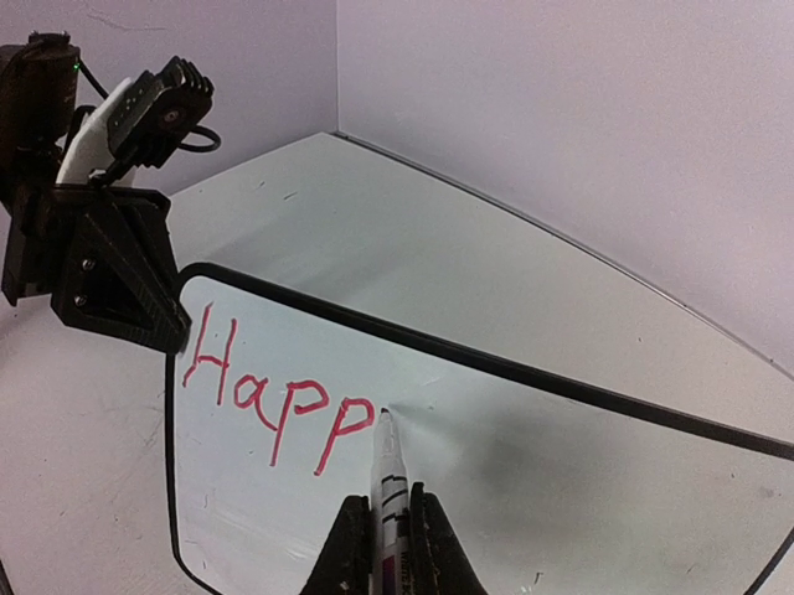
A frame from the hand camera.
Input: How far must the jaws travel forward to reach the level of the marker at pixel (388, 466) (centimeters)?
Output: 1.7cm ahead.
